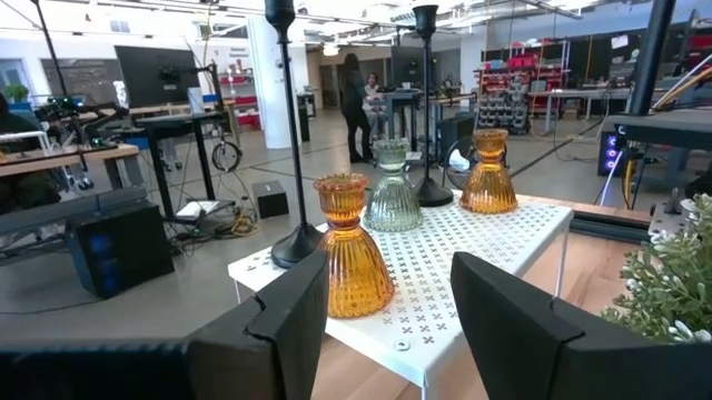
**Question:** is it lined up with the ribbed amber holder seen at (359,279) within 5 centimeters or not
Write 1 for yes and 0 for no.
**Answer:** 0

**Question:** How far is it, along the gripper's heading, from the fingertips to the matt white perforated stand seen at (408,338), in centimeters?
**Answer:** 9.3

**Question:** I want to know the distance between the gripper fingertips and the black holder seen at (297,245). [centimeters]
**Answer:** 22.9

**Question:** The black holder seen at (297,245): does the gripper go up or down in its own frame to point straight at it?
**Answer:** down

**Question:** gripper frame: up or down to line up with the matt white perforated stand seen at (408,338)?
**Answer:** down

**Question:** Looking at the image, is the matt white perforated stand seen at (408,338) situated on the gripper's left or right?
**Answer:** right

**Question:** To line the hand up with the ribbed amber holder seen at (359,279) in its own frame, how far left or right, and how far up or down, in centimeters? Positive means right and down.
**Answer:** (-1.0, 8.2)

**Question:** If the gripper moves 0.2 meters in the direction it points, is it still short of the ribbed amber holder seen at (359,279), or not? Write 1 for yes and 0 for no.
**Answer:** 0

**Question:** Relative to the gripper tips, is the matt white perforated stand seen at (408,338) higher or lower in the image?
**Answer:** lower

